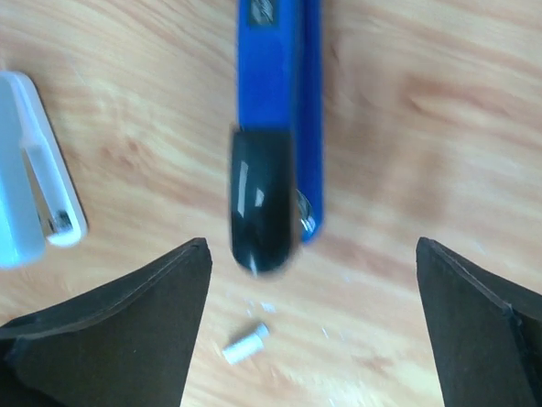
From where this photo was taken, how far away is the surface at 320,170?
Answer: Somewhere near 196 millimetres.
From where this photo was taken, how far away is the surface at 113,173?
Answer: Somewhere near 249 millimetres.
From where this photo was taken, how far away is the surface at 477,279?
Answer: Somewhere near 95 millimetres.
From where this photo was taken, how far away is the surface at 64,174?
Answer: Somewhere near 252 millimetres.
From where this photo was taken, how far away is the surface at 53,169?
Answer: Somewhere near 248 millimetres.
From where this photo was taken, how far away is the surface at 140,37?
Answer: Somewhere near 217 millimetres.
